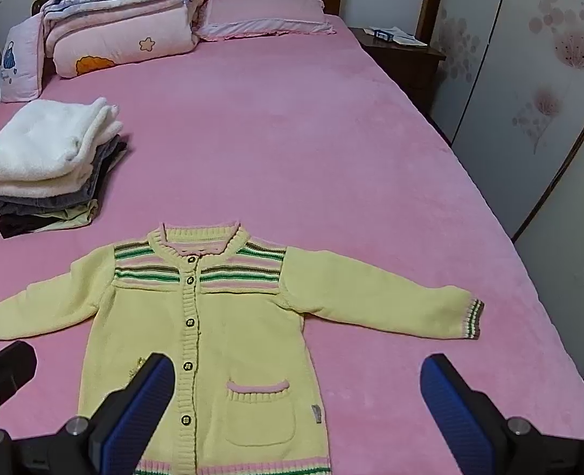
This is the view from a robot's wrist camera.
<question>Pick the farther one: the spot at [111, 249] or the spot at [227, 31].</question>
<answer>The spot at [227, 31]</answer>
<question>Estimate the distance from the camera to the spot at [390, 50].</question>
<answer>145.0 cm</answer>
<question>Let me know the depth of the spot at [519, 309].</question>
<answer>46.1 cm</answer>
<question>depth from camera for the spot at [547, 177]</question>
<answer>100.7 cm</answer>
